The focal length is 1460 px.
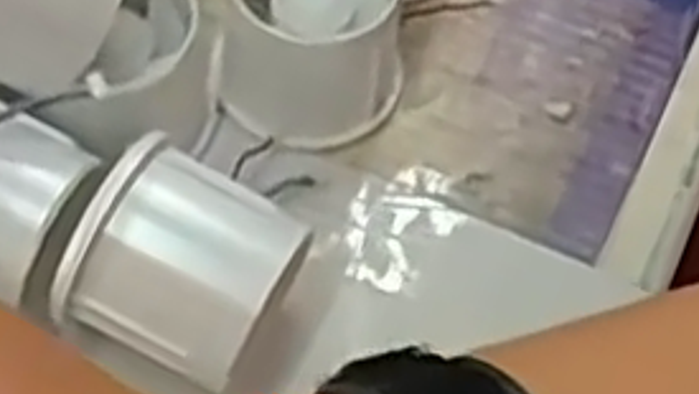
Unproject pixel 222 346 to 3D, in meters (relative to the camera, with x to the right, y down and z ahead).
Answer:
(-0.032, 0.038, 0.375)

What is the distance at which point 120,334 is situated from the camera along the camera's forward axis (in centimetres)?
37.9

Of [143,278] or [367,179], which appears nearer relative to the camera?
[143,278]

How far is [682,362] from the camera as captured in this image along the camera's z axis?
1.050ft

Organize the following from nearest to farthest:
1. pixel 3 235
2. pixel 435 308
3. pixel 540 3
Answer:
pixel 3 235
pixel 435 308
pixel 540 3

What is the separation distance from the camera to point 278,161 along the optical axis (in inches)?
17.43

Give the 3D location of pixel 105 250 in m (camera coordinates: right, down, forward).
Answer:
(-0.063, 0.014, 0.380)

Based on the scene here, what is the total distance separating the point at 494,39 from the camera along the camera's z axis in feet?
1.539

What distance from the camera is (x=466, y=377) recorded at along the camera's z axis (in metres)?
0.279

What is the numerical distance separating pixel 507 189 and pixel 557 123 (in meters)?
0.031

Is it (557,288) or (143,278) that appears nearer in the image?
(143,278)

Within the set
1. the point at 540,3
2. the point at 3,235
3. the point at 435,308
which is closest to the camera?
the point at 3,235

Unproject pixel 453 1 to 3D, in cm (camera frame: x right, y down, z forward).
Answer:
(3.4, -6.5, 48.0)

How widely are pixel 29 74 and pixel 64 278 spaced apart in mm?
57

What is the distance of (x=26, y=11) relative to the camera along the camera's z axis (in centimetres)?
37.7

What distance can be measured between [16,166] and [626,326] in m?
0.164

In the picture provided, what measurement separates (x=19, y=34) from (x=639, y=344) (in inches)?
6.99

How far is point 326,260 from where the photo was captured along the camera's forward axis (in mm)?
431

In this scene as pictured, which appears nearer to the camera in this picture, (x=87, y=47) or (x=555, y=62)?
(x=87, y=47)

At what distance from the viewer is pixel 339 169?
44.4 centimetres

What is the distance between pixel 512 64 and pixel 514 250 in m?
0.067

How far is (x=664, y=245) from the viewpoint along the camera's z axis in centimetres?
43.8

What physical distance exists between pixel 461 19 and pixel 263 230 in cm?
12.3
